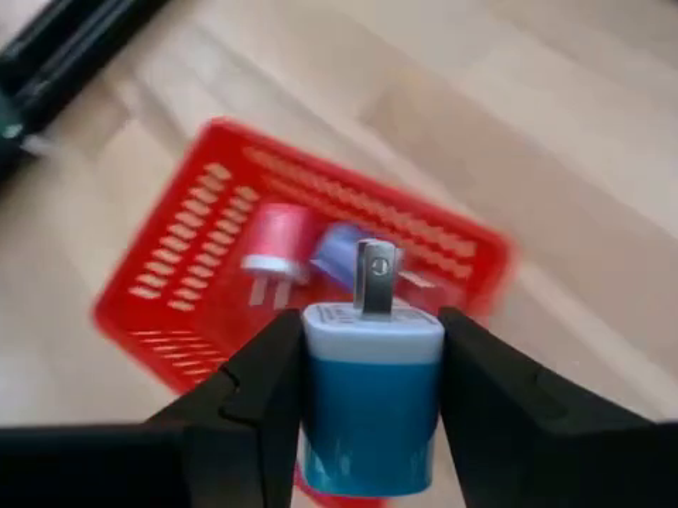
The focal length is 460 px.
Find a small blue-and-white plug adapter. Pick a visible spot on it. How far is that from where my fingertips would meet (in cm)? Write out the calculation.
Where the fingertips would meet: pixel (373, 329), depth ≈ 10.9 cm
Small blue-and-white plug adapter: pixel (373, 402), depth ≈ 8.3 cm
Ahead = object depth - fingertip depth = 8.3 - 10.9 = -2.6 cm
Right of the fingertips ≈ -0.2 cm
Down from the fingertips ≈ 0.9 cm
Straight-line distance = √(ahead² + right² + down²) = √((-2.6)² + (-0.2)² + 0.9²) = 2.8 cm
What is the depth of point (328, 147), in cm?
26.2
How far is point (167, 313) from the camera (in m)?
0.232
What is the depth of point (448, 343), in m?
0.089
